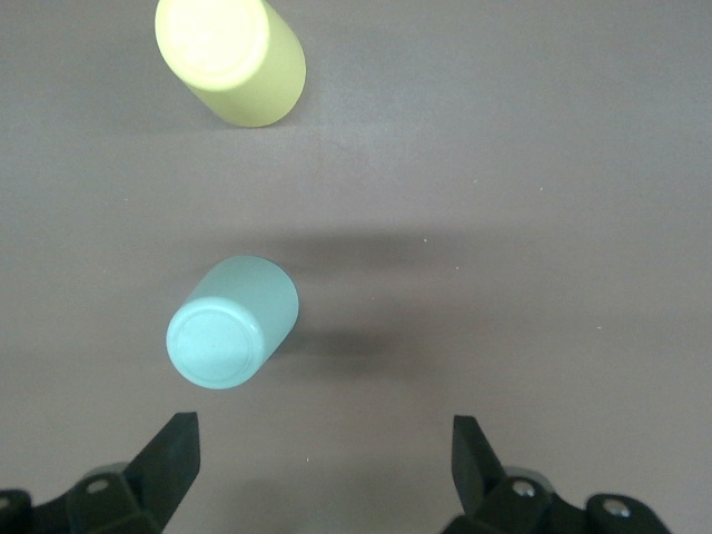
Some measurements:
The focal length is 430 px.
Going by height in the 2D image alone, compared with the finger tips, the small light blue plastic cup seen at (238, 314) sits higher.
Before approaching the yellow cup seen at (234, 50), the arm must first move 50 millimetres left and 160 millimetres up.
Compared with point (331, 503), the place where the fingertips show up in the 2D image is higher.
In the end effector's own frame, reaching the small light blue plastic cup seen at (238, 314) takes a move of 55 millimetres left, 26 millimetres up and 79 millimetres forward.
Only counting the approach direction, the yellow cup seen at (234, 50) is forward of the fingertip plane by 65 millimetres.
